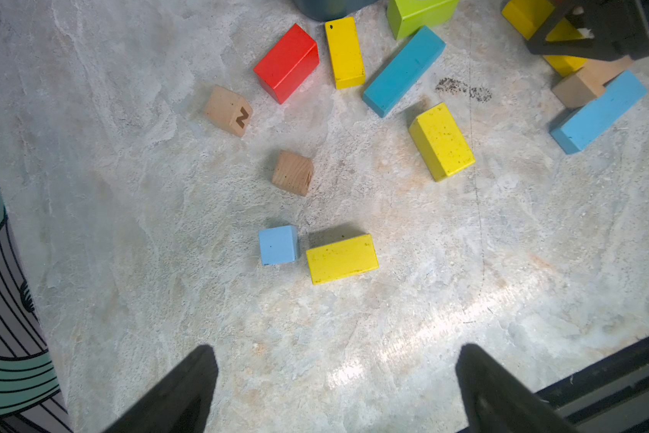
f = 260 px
the red block located at (290,60) vert. offset from the tool axis, wrist cam - up by 3.6 inches
left/right shift for the red block located at (290,60) - left by 1.6 inches
L/R of the small blue cube located at (277,240) w.r.t. gripper - left
camera depth of the red block located at (290,60) - 9.3 inches
